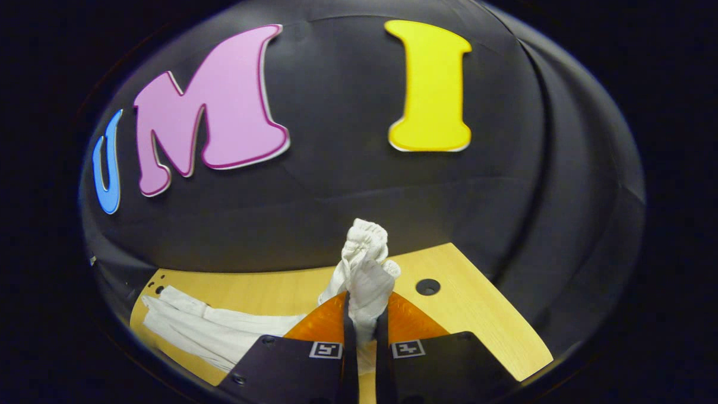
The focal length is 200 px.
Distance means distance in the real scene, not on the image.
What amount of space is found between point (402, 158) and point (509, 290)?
23.34 inches

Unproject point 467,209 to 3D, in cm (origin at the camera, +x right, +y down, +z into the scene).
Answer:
(26.6, 1.9, 41.5)

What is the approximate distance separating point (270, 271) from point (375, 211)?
0.337 metres

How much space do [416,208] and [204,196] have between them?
17.12 inches

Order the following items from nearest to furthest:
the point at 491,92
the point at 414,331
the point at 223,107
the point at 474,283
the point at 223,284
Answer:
the point at 414,331, the point at 223,107, the point at 491,92, the point at 474,283, the point at 223,284

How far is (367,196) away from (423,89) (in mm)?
241

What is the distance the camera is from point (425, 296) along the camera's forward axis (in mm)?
336

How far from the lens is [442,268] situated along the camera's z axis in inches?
15.96

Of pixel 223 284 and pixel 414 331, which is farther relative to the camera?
pixel 223 284

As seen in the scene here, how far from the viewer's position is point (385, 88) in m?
0.244

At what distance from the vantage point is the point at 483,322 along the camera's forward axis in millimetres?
228

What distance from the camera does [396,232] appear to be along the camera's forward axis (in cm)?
41.6

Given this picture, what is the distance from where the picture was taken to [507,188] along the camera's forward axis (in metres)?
0.381

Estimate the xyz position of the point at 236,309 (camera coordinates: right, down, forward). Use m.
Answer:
(-0.301, 0.291, 0.316)

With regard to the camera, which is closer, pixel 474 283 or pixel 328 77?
pixel 328 77

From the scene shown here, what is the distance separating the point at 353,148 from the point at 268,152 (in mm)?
136

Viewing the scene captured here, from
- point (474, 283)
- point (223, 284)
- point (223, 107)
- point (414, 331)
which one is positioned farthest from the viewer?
point (223, 284)

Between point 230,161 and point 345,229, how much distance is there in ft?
0.868

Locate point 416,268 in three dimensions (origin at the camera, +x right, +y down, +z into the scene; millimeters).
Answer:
(139, 182, 423)

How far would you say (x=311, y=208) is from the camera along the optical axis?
1.120 feet

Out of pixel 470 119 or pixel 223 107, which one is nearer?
pixel 223 107

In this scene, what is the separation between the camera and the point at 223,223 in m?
0.322

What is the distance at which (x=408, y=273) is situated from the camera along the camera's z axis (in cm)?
40.9
